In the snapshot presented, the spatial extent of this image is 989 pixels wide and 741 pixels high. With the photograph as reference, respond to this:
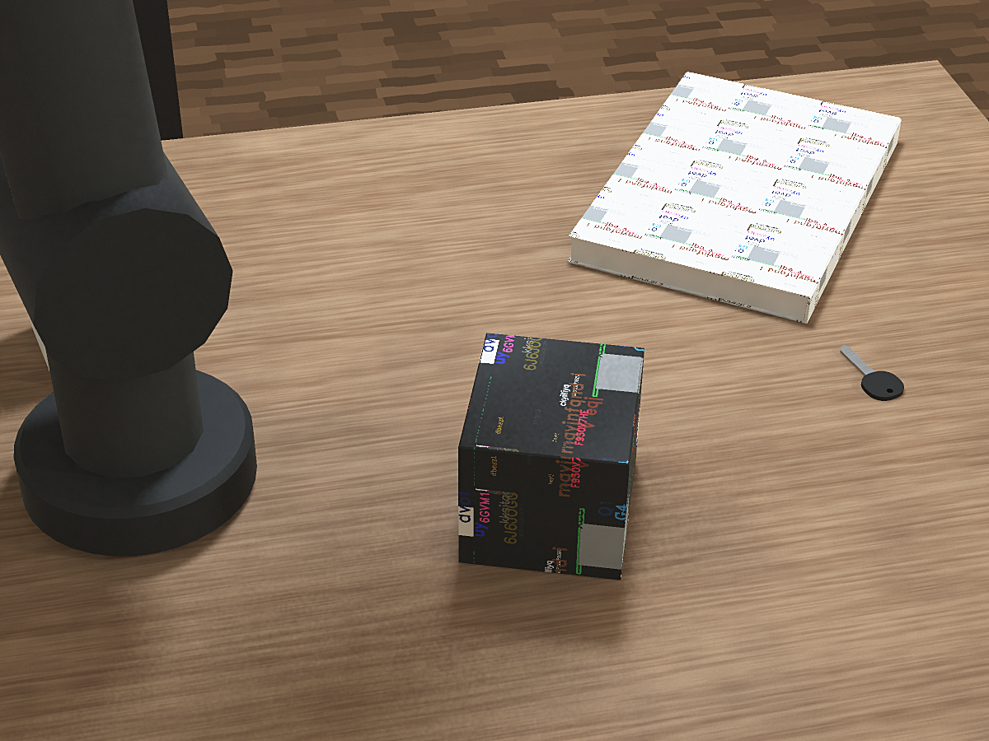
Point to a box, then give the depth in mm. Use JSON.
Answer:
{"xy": [550, 455], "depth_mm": 876}

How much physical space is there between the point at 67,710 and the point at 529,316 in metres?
0.390

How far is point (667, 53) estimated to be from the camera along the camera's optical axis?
122.37 inches

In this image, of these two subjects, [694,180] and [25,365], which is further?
[694,180]

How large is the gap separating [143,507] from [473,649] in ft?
0.609

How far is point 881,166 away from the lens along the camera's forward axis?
122.0cm

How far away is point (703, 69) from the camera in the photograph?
10.059 ft

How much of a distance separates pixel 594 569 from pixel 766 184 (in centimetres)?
37.0

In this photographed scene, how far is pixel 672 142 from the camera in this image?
1223 millimetres

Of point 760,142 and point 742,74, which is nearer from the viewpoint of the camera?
point 760,142

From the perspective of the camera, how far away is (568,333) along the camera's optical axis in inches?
42.80

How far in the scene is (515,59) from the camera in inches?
121.56

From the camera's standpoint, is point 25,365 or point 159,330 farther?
point 25,365

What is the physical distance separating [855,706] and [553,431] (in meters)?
0.199

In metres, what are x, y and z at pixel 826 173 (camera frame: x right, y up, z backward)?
(0.223, 0.133, -1.193)

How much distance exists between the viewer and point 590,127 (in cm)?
127.7

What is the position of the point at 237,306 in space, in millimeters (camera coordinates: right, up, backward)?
(-160, 40, -1105)

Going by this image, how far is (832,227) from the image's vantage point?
44.98 inches
